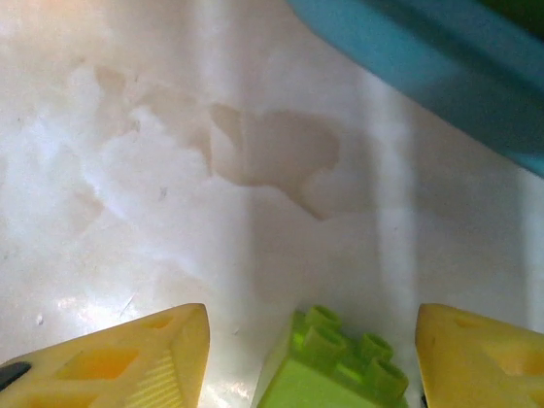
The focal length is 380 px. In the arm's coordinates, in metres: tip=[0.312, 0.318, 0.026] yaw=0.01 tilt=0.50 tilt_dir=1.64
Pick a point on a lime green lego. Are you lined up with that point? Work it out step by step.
Lime green lego: pixel (316, 368)
Going straight down, the gripper lands at: (313, 323)
Gap right in the picture ≈ 0.001 m
Gap up in the picture ≈ -0.006 m
Picture right, in the arm's axes = (cos(yaw), sin(yaw)) = (cos(0.01), sin(0.01)) = (1.000, 0.010)
Picture up, in the arm's axes = (-sin(yaw), cos(yaw)) = (-0.010, 1.000)
Move = gap right × picture right + gap up × picture up = 0.001 × (1.000, 0.010) + (-0.006) × (-0.010, 1.000) = (0.001, -0.006) m
Goal = tip + move = (0.312, 0.318) + (0.001, -0.006) = (0.313, 0.312) m
Length of the move = √(0.001² + (-0.006)²) = 0.006 m
Lined up (within 0.02 m)? 0.006 < 0.02, so yes
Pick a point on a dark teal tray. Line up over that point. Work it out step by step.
Dark teal tray: pixel (542, 104)
Going straight down, the gripper lands at: (313, 323)
Gap right in the picture ≈ 0.031 m
Gap up in the picture ≈ 0.042 m
Picture right, in the arm's axes = (cos(yaw), sin(yaw)) = (cos(0.01), sin(0.01)) = (1.000, 0.010)
Picture up, in the arm's axes = (-sin(yaw), cos(yaw)) = (-0.010, 1.000)
Move = gap right × picture right + gap up × picture up = 0.031 × (1.000, 0.010) + 0.042 × (-0.010, 1.000) = (0.031, 0.042) m
Goal = tip + move = (0.312, 0.318) + (0.031, 0.042) = (0.343, 0.360) m
Length of the move = √(0.031² + 0.042²) = 0.052 m
Lined up before moving (within 0.02 m)? 0.052 ≥ 0.02, so no
